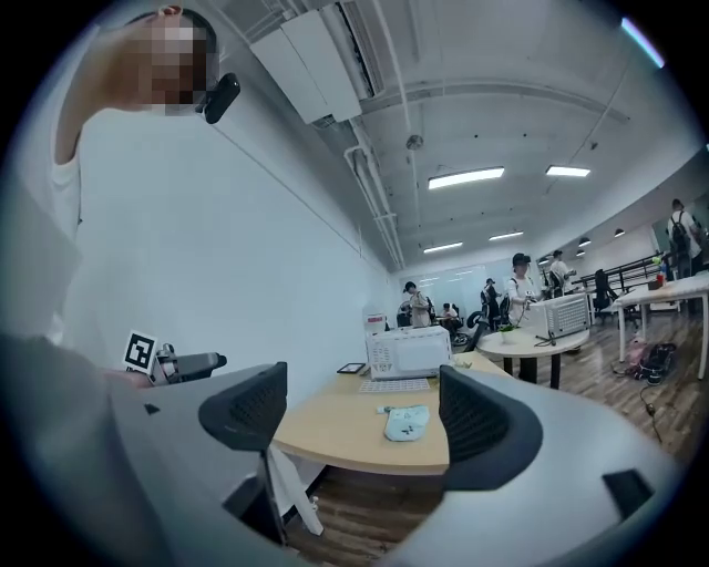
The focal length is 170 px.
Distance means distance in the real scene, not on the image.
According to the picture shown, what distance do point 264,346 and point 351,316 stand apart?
1242 mm

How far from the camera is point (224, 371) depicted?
53.3 centimetres

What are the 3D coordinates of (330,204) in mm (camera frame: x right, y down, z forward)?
(-313, -992, 1941)

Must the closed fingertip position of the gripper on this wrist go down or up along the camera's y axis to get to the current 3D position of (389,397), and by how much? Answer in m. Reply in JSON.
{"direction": "down", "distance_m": 0.476}

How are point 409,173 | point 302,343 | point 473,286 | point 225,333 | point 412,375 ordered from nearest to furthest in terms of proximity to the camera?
1. point 225,333
2. point 412,375
3. point 302,343
4. point 409,173
5. point 473,286

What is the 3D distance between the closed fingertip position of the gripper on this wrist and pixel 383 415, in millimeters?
640

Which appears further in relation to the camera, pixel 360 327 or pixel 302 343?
pixel 360 327

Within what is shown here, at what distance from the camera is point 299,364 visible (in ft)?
3.188

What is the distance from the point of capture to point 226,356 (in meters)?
0.565

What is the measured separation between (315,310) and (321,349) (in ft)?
1.013

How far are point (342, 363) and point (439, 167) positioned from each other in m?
3.721

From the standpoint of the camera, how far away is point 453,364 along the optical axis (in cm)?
71.8

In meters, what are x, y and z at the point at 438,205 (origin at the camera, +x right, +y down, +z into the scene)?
(2.201, -2.121, 3.983)

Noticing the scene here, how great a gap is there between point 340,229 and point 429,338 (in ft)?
5.618

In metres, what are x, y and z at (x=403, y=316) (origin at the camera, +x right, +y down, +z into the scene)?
(1.534, 1.020, 5.207)

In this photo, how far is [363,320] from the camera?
227.7 cm

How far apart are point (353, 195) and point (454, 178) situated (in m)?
1.794

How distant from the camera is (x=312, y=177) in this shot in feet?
5.203

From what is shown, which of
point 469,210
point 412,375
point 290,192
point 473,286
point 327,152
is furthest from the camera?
point 473,286

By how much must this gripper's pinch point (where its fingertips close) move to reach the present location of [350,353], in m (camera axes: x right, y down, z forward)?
(-0.051, 0.694, 1.615)

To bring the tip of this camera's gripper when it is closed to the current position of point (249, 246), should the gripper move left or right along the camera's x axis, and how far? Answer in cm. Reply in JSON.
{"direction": "left", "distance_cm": 55.3}

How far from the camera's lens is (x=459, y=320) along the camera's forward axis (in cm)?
492.4

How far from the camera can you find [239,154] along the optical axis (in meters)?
0.719

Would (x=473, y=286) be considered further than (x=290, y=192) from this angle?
Yes

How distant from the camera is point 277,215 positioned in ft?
3.354

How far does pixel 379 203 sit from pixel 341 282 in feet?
5.524

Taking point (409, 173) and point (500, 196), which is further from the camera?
point (500, 196)
